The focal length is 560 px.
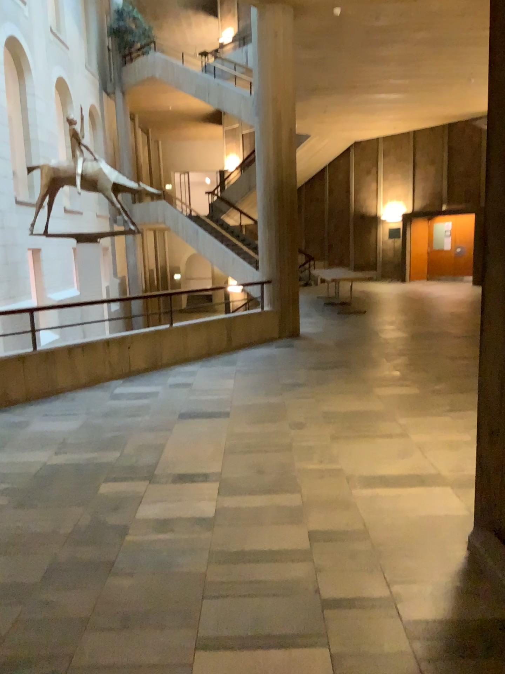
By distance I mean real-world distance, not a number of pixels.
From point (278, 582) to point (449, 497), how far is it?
1.28 m

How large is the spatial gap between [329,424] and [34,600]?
107 inches

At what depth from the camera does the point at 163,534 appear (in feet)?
9.65

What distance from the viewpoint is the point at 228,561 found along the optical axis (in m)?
2.67

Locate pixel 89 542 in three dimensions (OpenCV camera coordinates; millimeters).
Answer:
(-846, 1067, 2885)

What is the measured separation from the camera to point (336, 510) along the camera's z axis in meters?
3.13

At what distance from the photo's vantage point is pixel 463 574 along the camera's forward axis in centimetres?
250

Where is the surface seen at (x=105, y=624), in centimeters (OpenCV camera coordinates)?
(-60, 116, 226)

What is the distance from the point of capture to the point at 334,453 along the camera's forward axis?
3.98 meters

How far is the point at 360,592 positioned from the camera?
2.41 meters

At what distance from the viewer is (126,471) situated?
3758mm

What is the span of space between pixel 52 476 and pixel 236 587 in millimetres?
1776

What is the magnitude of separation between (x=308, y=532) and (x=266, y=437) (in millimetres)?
1465

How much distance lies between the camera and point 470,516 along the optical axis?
2.96m

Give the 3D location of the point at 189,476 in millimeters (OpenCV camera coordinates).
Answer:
(-418, 921, 3648)

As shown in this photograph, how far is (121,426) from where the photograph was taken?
4676 mm
